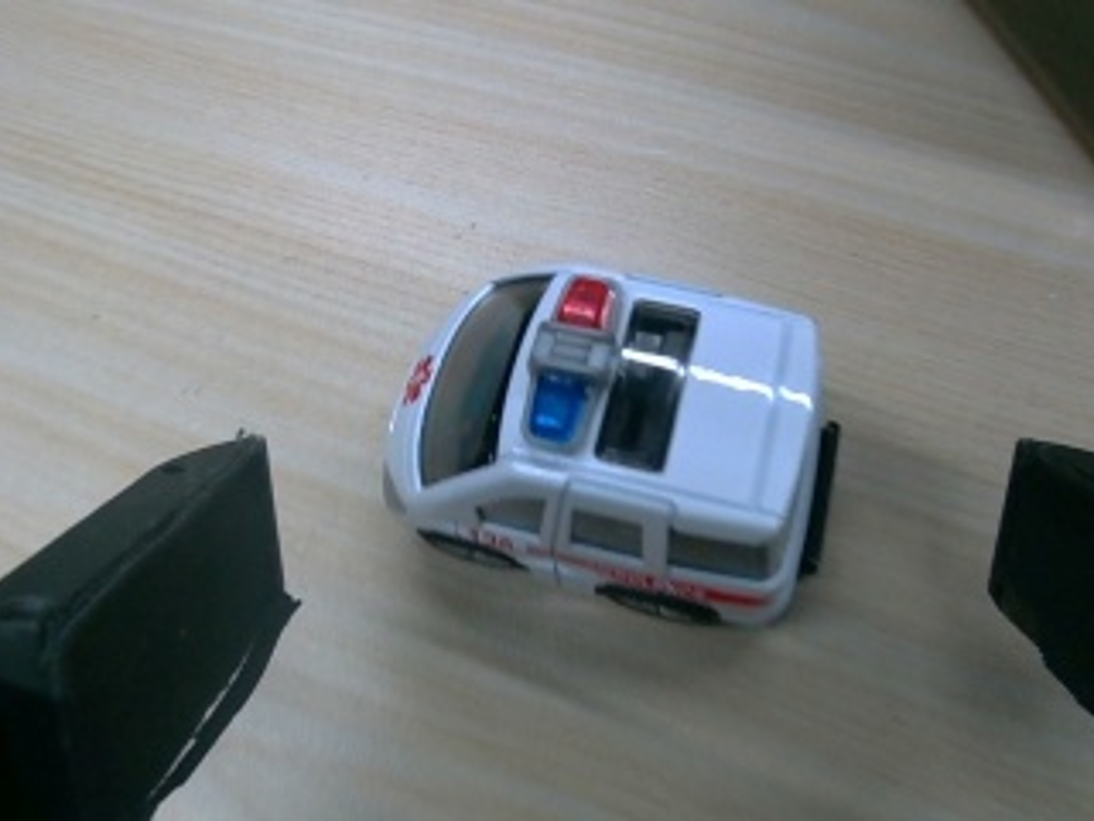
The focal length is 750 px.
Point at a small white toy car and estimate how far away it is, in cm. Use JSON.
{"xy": [613, 442], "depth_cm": 9.4}
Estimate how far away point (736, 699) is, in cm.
11.1
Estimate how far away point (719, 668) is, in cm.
11.3
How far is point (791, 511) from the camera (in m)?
0.091
